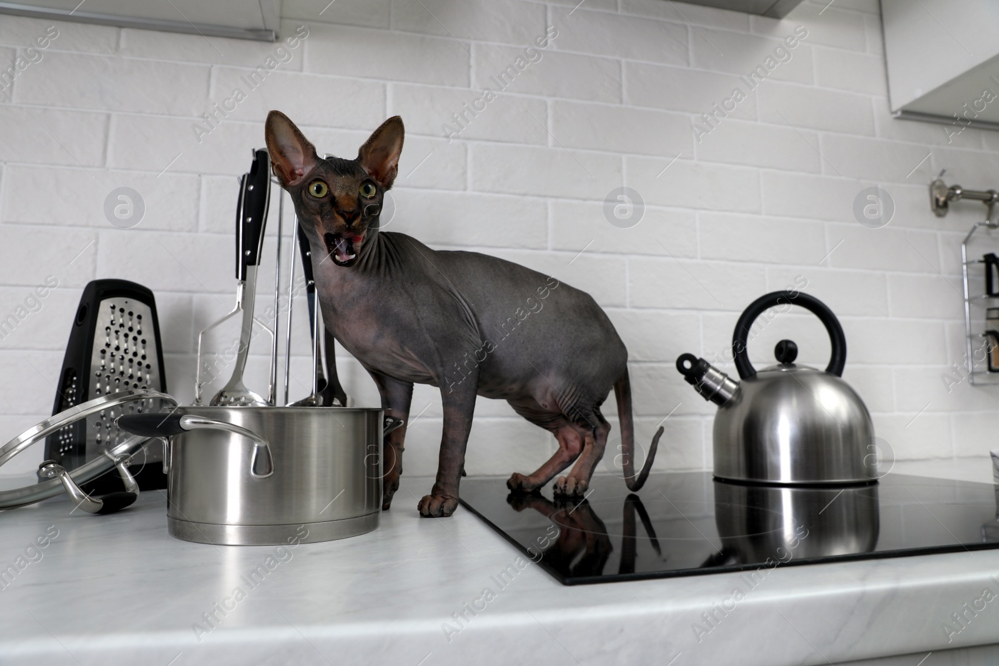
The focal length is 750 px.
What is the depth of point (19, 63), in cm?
95.5
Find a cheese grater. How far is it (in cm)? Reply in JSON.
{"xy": [107, 371], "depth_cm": 82.2}
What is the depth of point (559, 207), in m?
1.105
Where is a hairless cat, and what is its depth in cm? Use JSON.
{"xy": [452, 324], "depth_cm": 70.7}
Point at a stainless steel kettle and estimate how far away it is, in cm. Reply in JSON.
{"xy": [787, 411], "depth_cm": 89.1}
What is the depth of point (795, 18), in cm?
126.1
